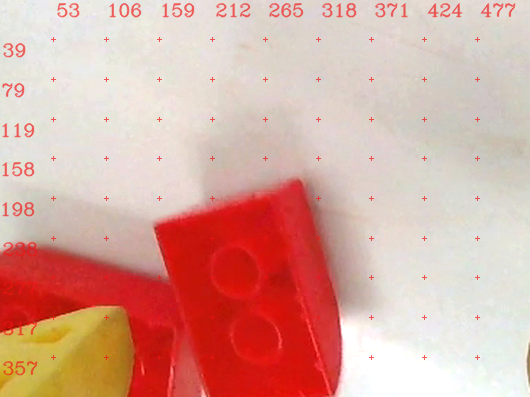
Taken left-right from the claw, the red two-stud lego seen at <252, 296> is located 1.8 centimeters to the left.
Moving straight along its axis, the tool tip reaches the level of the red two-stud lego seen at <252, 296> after 3.0 centimeters.
